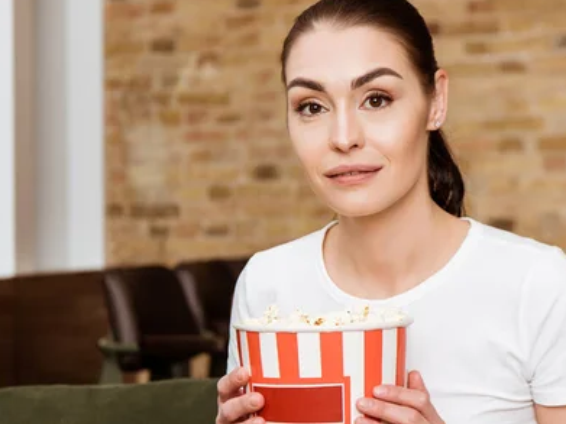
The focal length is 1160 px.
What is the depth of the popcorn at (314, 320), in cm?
107.1
